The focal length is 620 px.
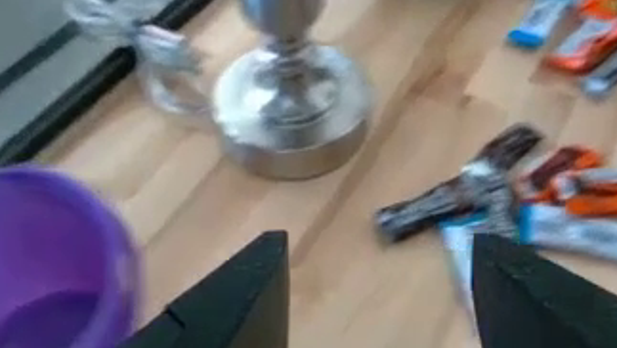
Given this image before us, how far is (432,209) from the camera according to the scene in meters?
0.450

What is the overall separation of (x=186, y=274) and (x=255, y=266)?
36.6 cm

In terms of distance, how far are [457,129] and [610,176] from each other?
0.124m

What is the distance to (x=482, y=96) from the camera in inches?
21.12

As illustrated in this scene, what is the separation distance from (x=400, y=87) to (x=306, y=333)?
24.2 cm

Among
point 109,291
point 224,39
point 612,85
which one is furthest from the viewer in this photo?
point 224,39

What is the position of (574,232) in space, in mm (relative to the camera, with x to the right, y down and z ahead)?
(188, 41, 433)

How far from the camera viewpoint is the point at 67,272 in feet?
1.386

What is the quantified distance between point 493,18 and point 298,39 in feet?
0.837

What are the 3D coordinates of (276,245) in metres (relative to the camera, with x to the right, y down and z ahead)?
(-0.005, 0.011, 0.100)

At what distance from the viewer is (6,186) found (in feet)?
1.188

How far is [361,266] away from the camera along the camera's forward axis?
1.448 ft

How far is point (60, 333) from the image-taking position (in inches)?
16.51

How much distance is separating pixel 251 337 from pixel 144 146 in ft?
1.524

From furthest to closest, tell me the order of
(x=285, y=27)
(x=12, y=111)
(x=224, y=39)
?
(x=12, y=111) > (x=224, y=39) > (x=285, y=27)

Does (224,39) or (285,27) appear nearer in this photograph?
(285,27)

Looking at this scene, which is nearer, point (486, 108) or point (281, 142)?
point (281, 142)

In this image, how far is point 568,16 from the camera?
593mm

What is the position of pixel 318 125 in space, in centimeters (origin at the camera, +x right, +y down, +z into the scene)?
(0.8, -3.8, 47.7)

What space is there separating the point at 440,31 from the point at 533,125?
0.139 meters

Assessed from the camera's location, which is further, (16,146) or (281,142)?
(16,146)

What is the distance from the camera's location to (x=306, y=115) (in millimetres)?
478

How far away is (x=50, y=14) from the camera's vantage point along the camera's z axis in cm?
199.4
